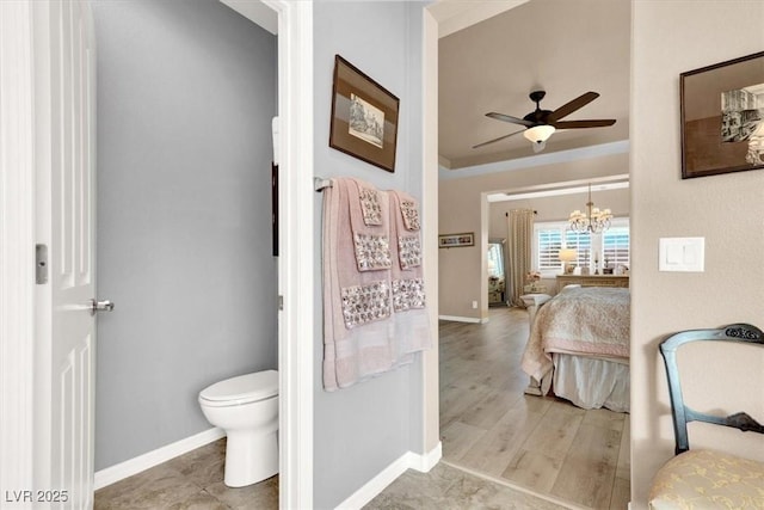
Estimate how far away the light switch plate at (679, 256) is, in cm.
132.7
